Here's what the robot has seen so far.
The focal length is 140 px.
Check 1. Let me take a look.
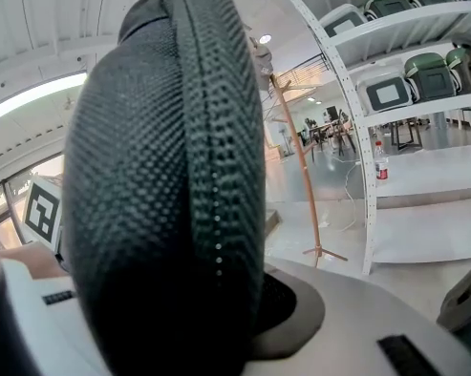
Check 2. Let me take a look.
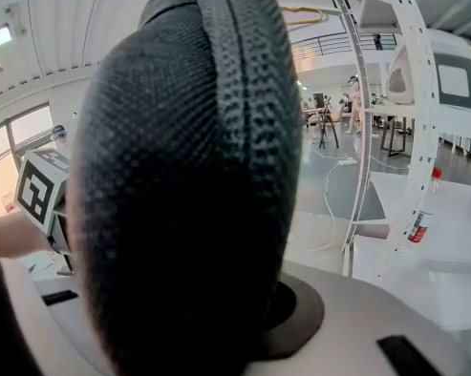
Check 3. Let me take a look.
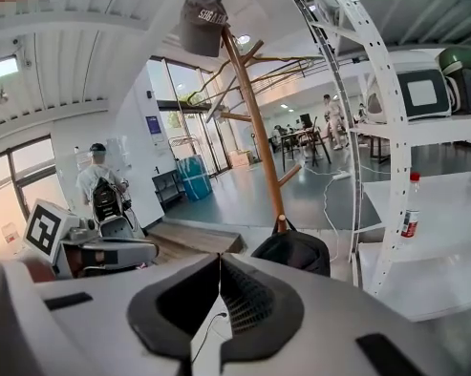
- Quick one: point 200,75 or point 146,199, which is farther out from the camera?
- point 200,75
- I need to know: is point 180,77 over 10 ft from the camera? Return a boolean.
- true
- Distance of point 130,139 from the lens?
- about 8.2 ft
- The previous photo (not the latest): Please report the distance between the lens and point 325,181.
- about 4.8 ft
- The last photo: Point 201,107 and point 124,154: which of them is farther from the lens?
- point 201,107
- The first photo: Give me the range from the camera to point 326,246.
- about 4.0 ft
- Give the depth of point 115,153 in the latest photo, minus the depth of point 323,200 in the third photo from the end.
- 2.2 ft
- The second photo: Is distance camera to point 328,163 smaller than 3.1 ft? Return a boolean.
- false
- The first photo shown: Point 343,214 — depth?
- about 4.4 ft
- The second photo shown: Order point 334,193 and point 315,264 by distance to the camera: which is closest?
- point 315,264
